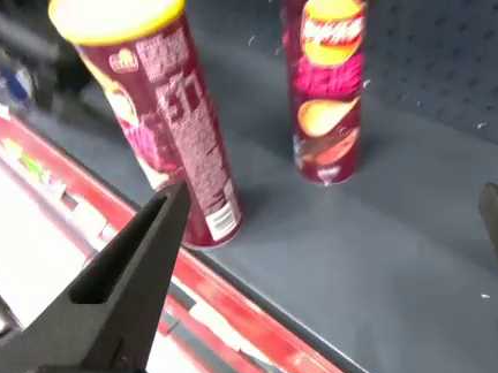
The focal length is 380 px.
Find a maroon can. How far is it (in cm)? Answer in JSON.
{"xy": [324, 22], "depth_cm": 24.9}
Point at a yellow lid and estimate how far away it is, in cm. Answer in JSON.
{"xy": [93, 22], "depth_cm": 17.8}
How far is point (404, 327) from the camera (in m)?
0.285
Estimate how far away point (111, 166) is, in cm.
41.7
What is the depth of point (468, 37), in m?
0.362
